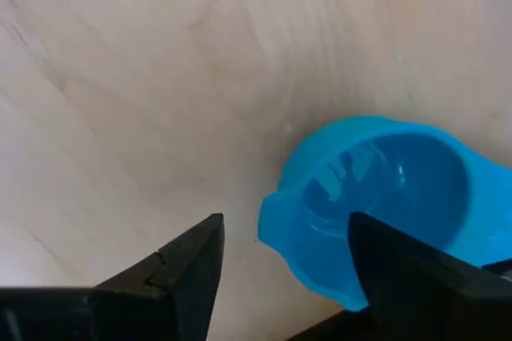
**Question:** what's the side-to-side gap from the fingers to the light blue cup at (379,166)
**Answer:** right by 3.9 centimeters

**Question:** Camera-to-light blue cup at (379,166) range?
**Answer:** 12.3 centimeters

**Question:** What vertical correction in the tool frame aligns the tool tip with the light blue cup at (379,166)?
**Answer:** up by 1.5 centimeters

